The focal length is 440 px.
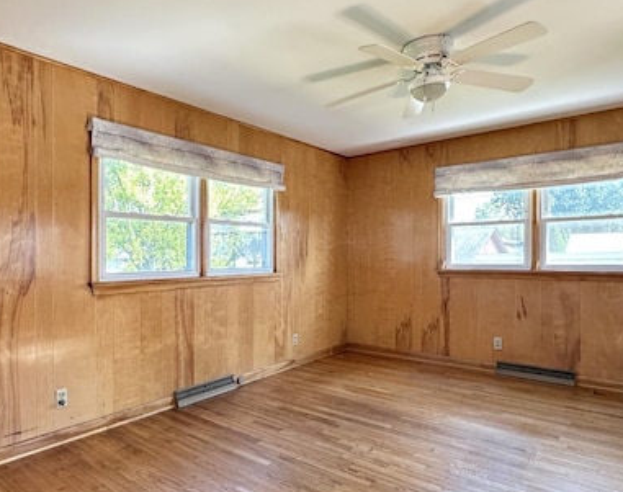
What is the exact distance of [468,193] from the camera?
4.97 metres

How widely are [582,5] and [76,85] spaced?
9.95 ft

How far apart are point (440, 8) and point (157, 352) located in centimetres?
298

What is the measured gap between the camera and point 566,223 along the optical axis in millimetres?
4564

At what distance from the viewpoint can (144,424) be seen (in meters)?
3.09

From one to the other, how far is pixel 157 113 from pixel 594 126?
392 centimetres

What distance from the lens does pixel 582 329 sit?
173 inches

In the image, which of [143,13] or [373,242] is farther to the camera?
[373,242]

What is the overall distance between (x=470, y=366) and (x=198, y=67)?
404cm

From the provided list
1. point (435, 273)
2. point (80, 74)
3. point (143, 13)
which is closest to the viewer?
point (143, 13)

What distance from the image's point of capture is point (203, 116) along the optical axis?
388 centimetres

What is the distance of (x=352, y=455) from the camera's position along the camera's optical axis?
8.89 ft

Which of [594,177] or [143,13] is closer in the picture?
[143,13]

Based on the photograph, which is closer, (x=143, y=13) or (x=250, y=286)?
(x=143, y=13)

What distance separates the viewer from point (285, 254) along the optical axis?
4.85m

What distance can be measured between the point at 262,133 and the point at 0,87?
246 cm

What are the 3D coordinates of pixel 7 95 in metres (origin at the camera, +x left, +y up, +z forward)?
(1.87, 0.91, 2.56)

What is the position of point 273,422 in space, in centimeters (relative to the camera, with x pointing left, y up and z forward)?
(30, -135, 321)

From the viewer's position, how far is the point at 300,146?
202 inches

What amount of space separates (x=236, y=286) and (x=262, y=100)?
5.60 feet

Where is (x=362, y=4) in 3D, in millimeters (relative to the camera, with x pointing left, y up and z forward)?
(-239, 1225, 2370)

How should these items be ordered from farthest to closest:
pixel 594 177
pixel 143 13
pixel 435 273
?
1. pixel 435 273
2. pixel 594 177
3. pixel 143 13

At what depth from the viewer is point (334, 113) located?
162 inches
